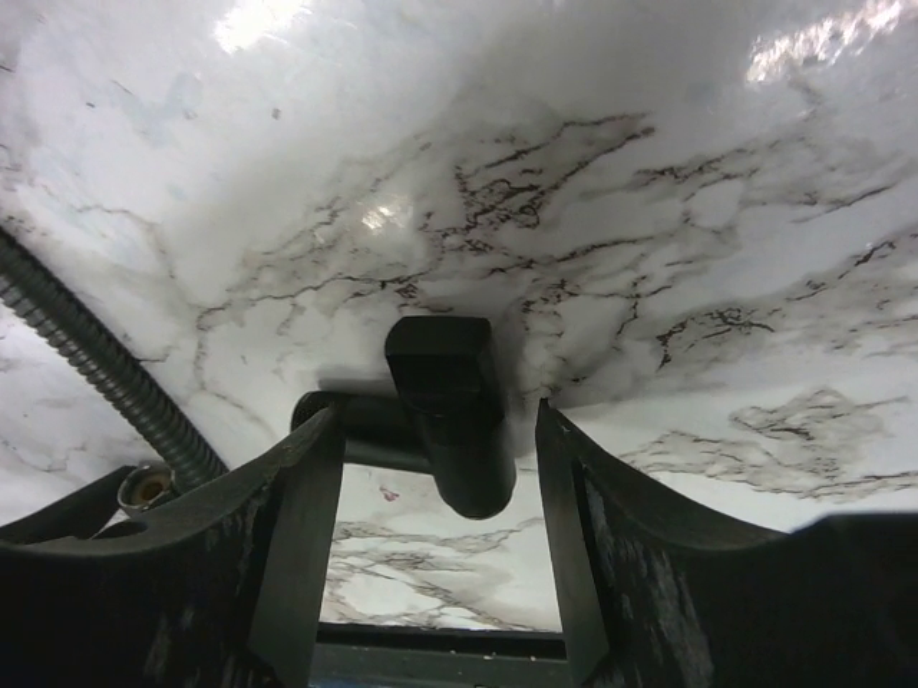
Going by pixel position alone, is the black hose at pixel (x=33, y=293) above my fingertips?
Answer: yes
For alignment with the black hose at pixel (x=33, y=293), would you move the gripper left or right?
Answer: left
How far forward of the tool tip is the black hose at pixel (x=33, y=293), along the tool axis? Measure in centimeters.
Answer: about 3.7 cm
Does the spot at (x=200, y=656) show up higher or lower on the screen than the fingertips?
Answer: lower
